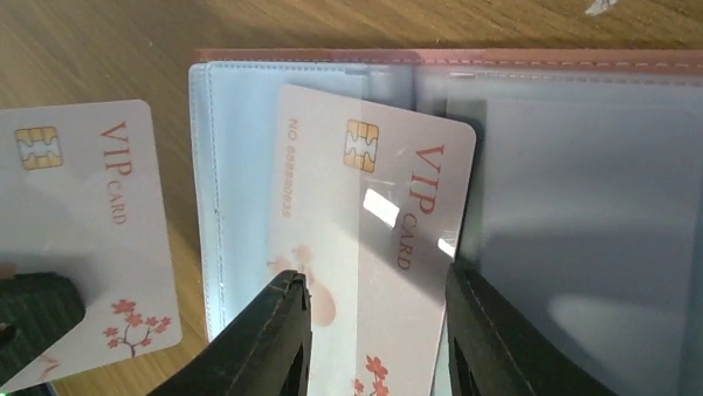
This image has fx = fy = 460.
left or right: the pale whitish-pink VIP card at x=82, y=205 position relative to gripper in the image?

left

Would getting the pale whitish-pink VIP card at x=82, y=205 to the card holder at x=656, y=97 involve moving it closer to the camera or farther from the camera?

closer

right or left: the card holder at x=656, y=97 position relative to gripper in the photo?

right

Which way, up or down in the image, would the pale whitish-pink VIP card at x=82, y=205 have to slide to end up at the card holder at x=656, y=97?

up

